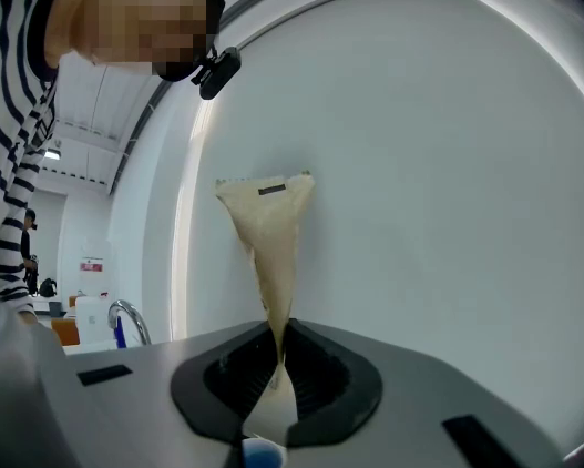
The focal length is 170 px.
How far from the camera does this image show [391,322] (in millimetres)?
244

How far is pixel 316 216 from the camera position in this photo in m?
0.339

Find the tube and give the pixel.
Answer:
[268,230]

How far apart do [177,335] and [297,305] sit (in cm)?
48.7

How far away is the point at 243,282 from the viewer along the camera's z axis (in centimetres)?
40.3

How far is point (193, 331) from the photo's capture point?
472 millimetres

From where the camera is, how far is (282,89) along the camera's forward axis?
452 mm

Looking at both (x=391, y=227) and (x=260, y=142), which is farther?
(x=260, y=142)

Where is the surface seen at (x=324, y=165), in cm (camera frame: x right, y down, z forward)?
(7.0, -14.7, 34.5)

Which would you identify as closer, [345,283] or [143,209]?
[345,283]

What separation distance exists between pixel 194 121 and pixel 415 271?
972 millimetres

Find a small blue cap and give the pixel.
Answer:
(259, 465)

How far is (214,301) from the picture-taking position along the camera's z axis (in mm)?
444

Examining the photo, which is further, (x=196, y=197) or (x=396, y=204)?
(x=196, y=197)

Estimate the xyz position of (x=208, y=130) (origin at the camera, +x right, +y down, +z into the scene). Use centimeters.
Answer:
(-37.1, -47.2, 63.4)

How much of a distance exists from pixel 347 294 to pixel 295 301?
0.355 feet

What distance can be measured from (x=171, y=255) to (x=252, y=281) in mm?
360

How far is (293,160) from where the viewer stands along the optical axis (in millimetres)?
386

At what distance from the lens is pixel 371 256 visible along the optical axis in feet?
0.913
